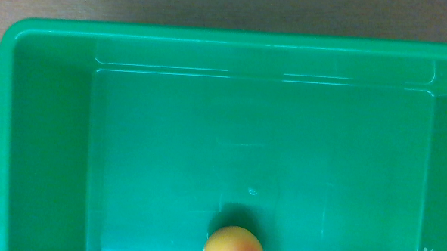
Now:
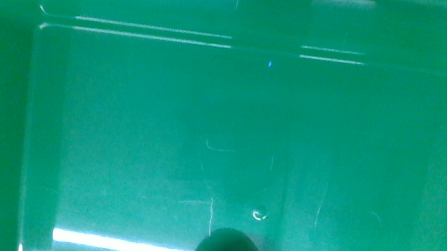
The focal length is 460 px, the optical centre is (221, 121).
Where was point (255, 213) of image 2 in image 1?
[250, 191]
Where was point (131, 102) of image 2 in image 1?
[161, 118]
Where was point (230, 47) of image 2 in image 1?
[229, 77]
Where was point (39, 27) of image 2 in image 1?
[96, 71]
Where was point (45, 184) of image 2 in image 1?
[103, 179]
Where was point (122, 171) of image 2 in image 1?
[156, 166]
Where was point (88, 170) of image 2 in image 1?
[133, 167]
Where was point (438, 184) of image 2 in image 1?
[375, 162]
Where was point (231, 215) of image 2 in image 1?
[234, 193]
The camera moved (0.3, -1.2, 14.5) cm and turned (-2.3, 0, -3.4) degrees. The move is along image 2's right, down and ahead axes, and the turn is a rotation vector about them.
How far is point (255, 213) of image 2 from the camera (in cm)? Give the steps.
Match in image 1: (250, 191)
Lens distortion: small
With the camera's turn undone = (250, 191) rotated by (2.3, 0, 3.4) degrees = (246, 174)
Shift in y = 174 - 213 = -39 px
Pixels from centre = 174 - 121 = 53 px
Depth = (focal length * move down - pixels from centre * move ahead) / shift = (460 * (-1.2) - 53 * 14.5) / (-39) = (-552 - 768.5) / (-39) = -1320.5 / (-39) = 33.9 cm
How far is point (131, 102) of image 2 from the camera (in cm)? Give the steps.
Match in image 1: (161, 118)
Lens distortion: small
With the camera's turn undone = (161, 118) rotated by (2.3, 0, 3.4) degrees = (162, 96)
Shift in x = 162 - 131 = 31 px
Pixels from centre = 162 - 221 = -59 px
Depth = (focal length * move right - pixels from centre * move ahead) / shift = (460 * 0.3 - (-59) * 14.5) / 31 = (138 - (-855.5)) / 31 = 993.5 / 31 = 32.0 cm
